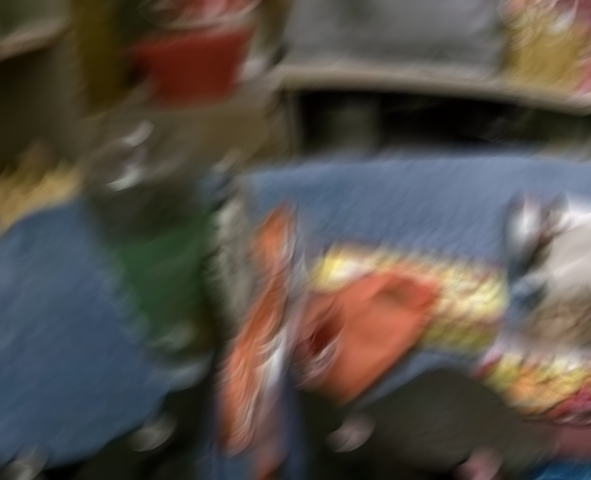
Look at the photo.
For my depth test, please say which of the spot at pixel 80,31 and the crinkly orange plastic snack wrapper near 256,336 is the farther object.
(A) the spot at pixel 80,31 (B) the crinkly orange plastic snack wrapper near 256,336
A
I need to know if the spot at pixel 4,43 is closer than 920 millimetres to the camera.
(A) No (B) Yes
B
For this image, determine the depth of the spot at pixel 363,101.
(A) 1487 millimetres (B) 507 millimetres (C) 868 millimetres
C
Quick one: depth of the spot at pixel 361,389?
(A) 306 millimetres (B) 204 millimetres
B
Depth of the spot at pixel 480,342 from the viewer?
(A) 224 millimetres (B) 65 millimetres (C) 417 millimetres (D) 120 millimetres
A
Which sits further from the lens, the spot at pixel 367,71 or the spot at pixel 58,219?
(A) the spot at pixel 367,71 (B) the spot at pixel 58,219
A
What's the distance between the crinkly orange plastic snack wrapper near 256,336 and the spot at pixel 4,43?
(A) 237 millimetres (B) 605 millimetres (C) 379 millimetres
B
